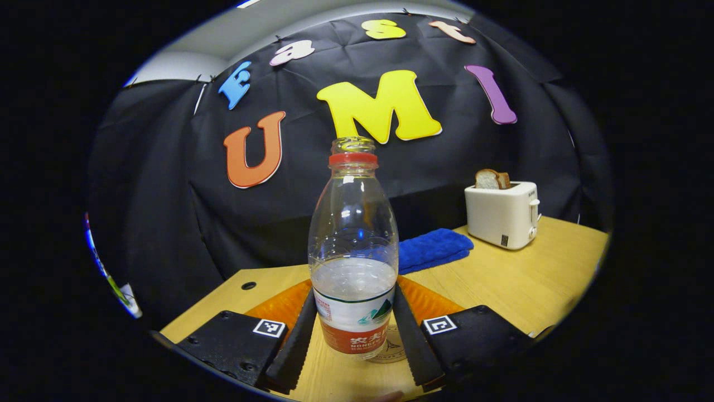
What distance is there between the point at (x=282, y=301) and the point at (x=225, y=140), in cm? Round it.
70 cm
What distance is there between the point at (x=314, y=194) and the point at (x=413, y=269), in cm? Round it.
34 cm
What distance is there between the point at (x=501, y=259) and the point at (x=250, y=166), in cm? Round it.
75 cm
Camera-to-point at (x=282, y=301) range, in cm? Round it.
9 cm
Which is closest to the camera between the point at (x=413, y=269) and the point at (x=250, y=166)?
the point at (x=413, y=269)
